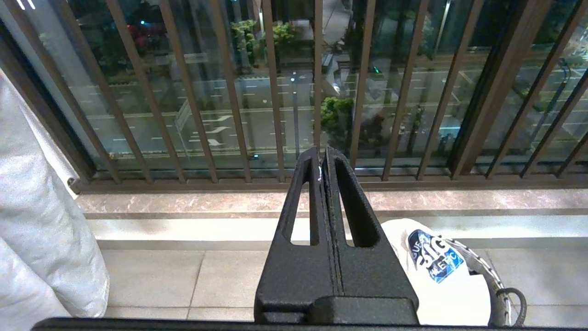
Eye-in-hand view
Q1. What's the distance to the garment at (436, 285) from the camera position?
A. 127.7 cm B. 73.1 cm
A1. B. 73.1 cm

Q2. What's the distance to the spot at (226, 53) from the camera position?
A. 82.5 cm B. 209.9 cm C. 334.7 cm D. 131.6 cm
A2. A. 82.5 cm

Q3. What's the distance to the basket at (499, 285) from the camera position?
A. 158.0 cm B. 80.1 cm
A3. B. 80.1 cm

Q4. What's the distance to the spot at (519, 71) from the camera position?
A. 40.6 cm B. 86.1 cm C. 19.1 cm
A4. B. 86.1 cm

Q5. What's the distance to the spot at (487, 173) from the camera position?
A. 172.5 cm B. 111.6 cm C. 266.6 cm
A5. B. 111.6 cm

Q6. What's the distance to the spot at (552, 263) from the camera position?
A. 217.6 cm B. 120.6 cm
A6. B. 120.6 cm

